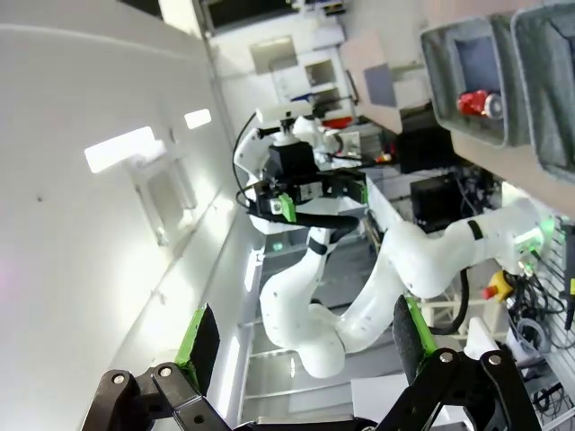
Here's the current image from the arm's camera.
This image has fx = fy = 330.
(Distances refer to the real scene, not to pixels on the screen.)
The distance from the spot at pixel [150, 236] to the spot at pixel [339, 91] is 14.3 ft.
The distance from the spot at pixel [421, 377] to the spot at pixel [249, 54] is 19.6 ft.
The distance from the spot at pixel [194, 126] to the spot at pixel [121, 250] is 7.9 ft.
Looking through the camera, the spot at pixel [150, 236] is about 8.1 ft away.
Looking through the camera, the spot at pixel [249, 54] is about 17.1 ft away.
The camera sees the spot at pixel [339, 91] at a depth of 18.0 ft.
